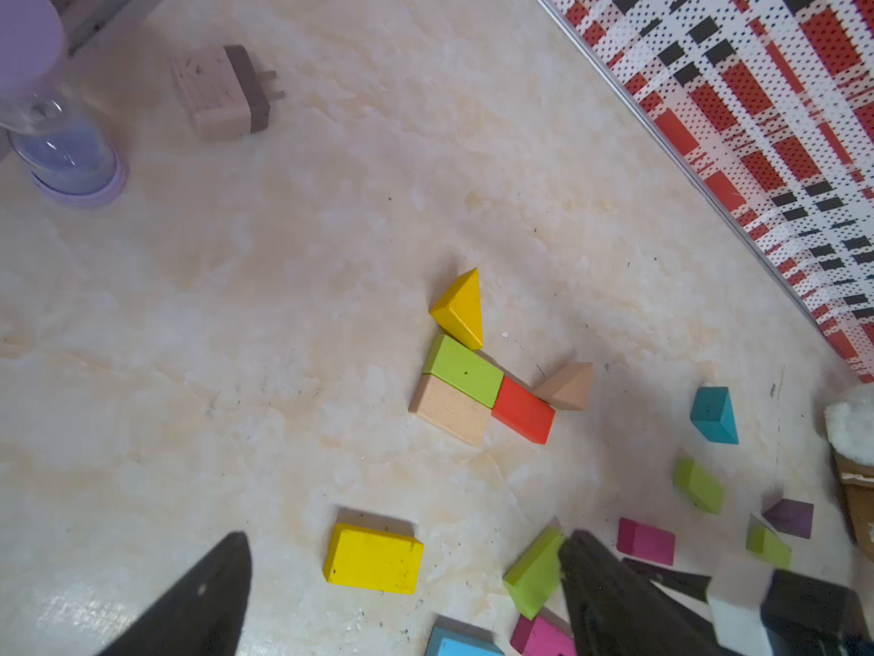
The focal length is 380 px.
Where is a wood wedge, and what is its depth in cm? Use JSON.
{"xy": [566, 387], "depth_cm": 31.3}
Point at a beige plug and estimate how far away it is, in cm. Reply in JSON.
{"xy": [225, 95], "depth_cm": 22.6}
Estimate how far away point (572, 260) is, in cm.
37.2
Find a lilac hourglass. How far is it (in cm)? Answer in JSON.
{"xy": [33, 113], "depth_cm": 15.1}
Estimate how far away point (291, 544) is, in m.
0.238
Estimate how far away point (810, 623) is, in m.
0.159
